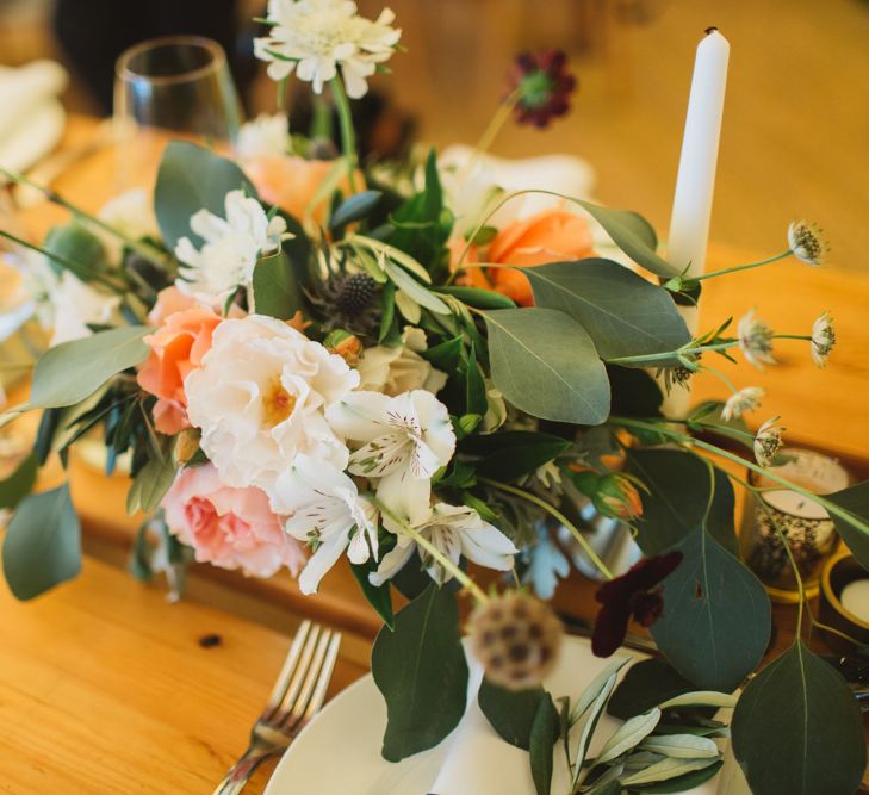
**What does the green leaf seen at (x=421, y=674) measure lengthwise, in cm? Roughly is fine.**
Best guess, 7 cm.

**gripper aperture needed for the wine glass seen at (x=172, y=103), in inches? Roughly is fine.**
I'd say 4 in.

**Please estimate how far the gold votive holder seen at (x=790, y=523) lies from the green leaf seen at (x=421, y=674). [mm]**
About 182 mm apart.

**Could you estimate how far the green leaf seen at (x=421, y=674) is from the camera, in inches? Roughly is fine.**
The depth is 21 in.

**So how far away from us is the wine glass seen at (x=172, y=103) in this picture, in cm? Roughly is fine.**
Somewhere near 83 cm.

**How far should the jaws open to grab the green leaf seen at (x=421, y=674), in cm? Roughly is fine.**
Approximately 4 cm.

